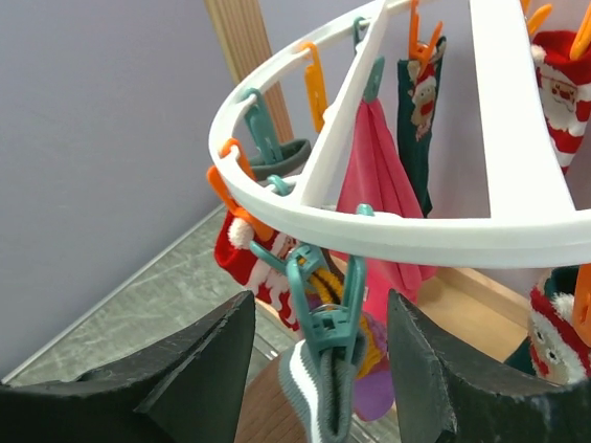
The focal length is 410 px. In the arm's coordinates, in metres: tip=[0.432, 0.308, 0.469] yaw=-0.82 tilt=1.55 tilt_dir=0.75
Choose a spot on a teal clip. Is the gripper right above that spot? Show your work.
Teal clip: at (258, 120)
Where the gripper would land: (324, 319)
Error right in the picture: about -0.057 m
Error up in the picture: about 0.185 m
Picture right, in the arm's axes = (cos(yaw), sin(yaw)) = (cos(-0.82), sin(-0.82)) = (0.682, -0.731)
Picture up, in the arm's axes = (-sin(yaw), cos(yaw)) = (0.731, 0.682)
Move = error right * picture right + error up * picture up = -0.057 * (0.682, -0.731) + 0.185 * (0.731, 0.682) = (0.096, 0.168) m
New position = tip + move = (0.432, 0.308) + (0.096, 0.168) = (0.528, 0.476) m
Distance to move = sqrt(0.096^2 + 0.168^2) = 0.193 m
Lined up (within 0.02 m)? 0.193 >= 0.02, so no
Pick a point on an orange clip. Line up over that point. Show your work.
Orange clip: at (226, 149)
Where the gripper would land: (324, 319)
Error right in the picture: about -0.054 m
Error up in the picture: about 0.098 m
Picture right, in the arm's axes = (cos(yaw), sin(yaw)) = (cos(-0.82), sin(-0.82)) = (0.682, -0.731)
Picture up, in the arm's axes = (-sin(yaw), cos(yaw)) = (0.731, 0.682)
Move = error right * picture right + error up * picture up = -0.054 * (0.682, -0.731) + 0.098 * (0.731, 0.682) = (0.035, 0.106) m
New position = tip + move = (0.432, 0.308) + (0.035, 0.106) = (0.467, 0.414) m
Distance to move = sqrt(0.035^2 + 0.106^2) = 0.112 m
Lined up before moving (within 0.02 m)? 0.112 >= 0.02, so no
